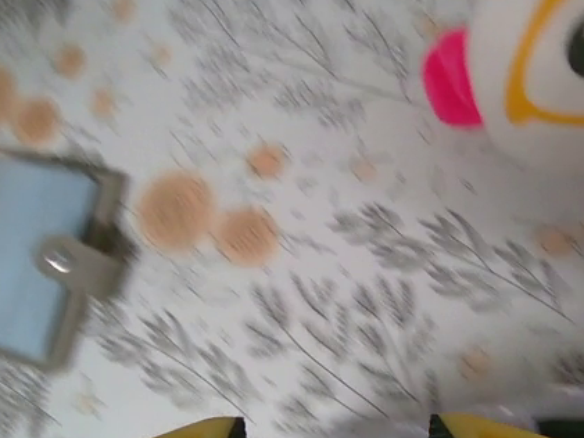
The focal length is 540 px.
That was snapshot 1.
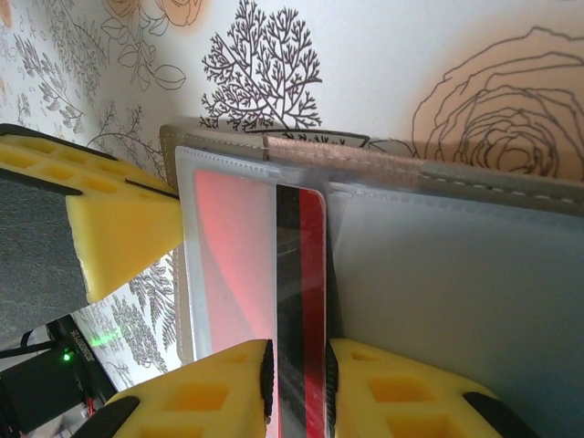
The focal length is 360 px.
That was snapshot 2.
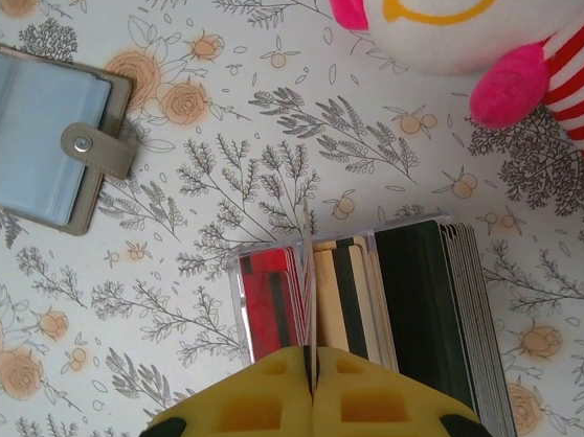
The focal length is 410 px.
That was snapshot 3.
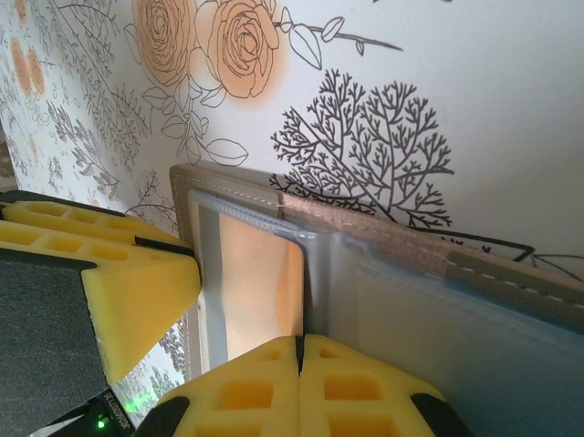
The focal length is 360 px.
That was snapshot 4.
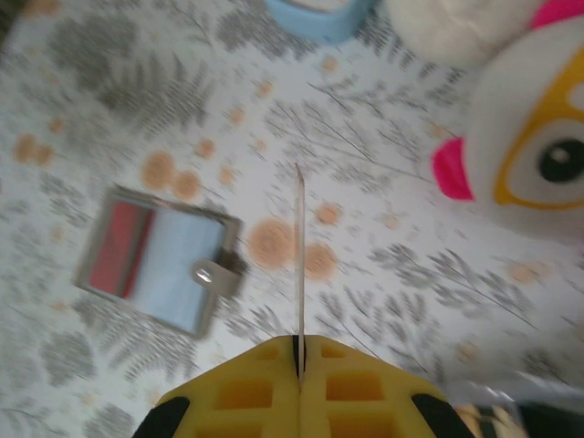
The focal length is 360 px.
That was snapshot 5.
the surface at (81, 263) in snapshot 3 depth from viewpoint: 10.3 inches
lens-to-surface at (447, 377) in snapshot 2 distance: 2.7 inches
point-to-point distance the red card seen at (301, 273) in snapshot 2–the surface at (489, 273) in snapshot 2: 1.7 inches
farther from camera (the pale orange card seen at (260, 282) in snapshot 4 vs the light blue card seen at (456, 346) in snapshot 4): the pale orange card
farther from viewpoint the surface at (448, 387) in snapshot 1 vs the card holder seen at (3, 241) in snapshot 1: the card holder seen at (3, 241) in snapshot 1
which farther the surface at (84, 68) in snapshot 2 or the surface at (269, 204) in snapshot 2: the surface at (84, 68) in snapshot 2
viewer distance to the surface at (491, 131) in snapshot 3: 9.0 inches
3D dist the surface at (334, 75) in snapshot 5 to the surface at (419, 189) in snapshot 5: 4.9 inches
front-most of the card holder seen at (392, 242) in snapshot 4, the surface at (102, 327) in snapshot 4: the card holder seen at (392, 242) in snapshot 4
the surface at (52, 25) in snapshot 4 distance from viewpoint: 7.3 inches
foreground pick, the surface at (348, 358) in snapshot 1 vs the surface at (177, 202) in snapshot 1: the surface at (348, 358) in snapshot 1
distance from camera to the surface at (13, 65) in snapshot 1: 13.0 inches
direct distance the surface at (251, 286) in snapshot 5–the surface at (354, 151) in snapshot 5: 5.4 inches
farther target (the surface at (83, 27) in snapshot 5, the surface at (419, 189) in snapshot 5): the surface at (83, 27) in snapshot 5
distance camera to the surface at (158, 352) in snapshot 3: 9.8 inches
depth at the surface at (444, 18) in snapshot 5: 8.0 inches
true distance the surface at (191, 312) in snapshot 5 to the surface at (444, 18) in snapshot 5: 10.8 inches
